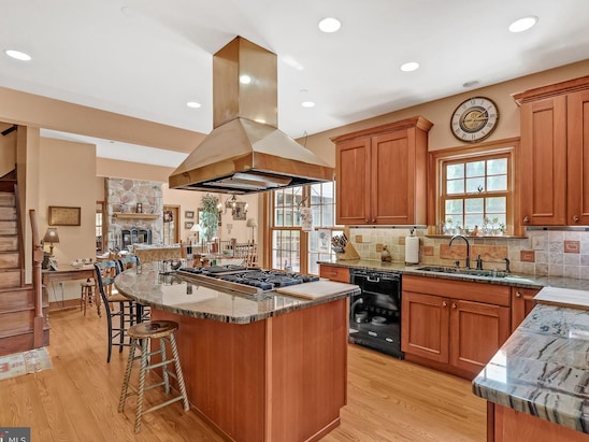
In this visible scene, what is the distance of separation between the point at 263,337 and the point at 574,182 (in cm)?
263

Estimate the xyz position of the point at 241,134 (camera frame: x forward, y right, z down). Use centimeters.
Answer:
(228, -38, -61)

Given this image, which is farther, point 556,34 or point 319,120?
point 319,120

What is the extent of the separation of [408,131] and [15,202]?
5537 mm

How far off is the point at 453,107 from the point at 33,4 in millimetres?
3689

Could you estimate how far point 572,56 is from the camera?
8.66 ft

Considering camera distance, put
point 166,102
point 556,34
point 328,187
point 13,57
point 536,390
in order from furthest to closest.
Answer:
point 328,187, point 166,102, point 13,57, point 556,34, point 536,390

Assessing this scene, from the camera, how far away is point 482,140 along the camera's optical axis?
324cm

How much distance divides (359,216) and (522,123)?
72.0 inches

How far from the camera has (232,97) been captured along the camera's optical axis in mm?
2556

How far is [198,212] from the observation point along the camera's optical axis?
11910 mm

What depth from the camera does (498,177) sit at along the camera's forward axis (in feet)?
10.6

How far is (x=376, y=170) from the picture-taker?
146 inches

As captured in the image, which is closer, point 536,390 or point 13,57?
point 536,390

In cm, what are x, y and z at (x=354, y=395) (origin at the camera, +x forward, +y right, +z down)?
(257, 48, 141)

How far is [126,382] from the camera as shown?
231 cm

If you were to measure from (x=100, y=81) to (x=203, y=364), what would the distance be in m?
2.88

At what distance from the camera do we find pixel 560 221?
8.21 ft

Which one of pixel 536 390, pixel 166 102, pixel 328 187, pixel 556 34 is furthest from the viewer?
pixel 328 187

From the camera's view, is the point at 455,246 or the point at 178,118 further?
the point at 178,118

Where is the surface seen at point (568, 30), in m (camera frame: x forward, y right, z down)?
(2.29, 2.00, -1.39)

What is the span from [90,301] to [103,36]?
172 inches

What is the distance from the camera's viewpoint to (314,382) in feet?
6.67
